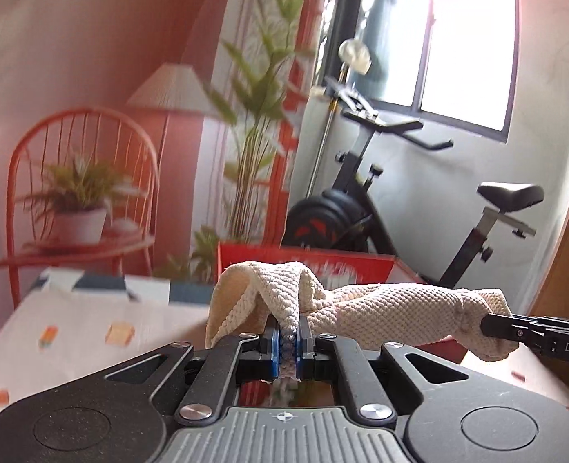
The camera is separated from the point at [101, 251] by 0.709 m.
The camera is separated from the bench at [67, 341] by 0.335 m.
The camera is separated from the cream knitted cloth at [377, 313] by 0.175 m.
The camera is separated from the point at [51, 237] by 0.596 m.
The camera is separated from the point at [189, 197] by 0.851 m.
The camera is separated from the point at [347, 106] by 1.112 m.
